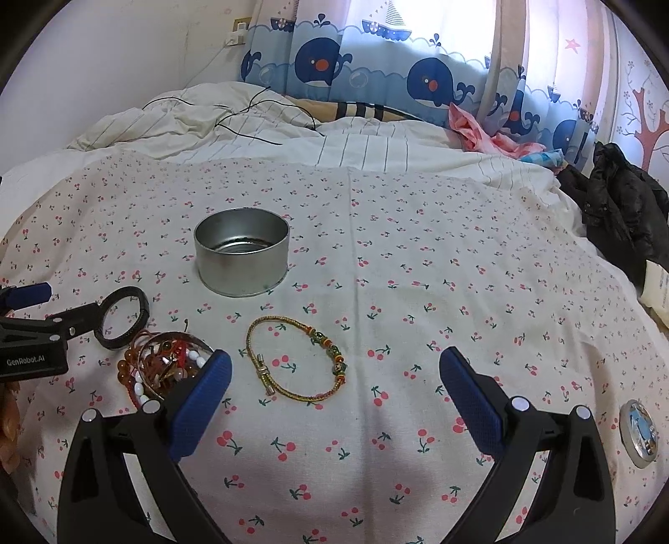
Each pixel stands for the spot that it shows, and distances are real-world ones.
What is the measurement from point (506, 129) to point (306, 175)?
1.008 m

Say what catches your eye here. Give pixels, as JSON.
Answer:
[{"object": "black jacket", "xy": [619, 209]}, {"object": "round tin lid", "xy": [638, 431]}, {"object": "gold bracelet", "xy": [299, 362]}]

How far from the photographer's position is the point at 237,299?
0.230m

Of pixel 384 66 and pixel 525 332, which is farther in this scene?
pixel 384 66

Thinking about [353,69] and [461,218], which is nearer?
[461,218]

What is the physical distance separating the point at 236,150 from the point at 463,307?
634 mm

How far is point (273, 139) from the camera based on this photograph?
0.655 m

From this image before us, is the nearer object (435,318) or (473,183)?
(435,318)

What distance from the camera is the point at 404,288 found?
24.8 centimetres

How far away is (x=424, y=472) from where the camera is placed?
120 millimetres

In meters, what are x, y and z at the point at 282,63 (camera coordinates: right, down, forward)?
(-0.216, -0.889, 0.762)

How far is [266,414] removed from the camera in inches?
6.06

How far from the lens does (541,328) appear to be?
219 mm

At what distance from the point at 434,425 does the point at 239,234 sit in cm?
27.4

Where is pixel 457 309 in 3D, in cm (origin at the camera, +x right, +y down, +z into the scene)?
(12.2, 2.9, 23.7)

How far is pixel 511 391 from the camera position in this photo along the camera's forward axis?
6.64 inches

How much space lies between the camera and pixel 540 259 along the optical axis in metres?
0.318

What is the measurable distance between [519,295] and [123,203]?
2.172 feet
